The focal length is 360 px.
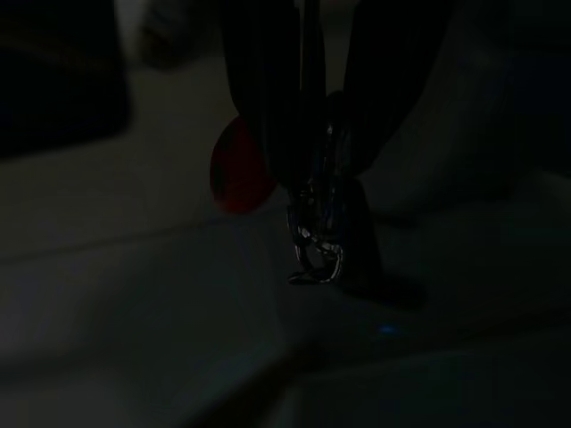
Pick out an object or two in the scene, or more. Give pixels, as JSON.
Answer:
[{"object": "keys", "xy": [315, 241]}]

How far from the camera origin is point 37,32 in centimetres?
5.6

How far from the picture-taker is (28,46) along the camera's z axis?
5.8cm
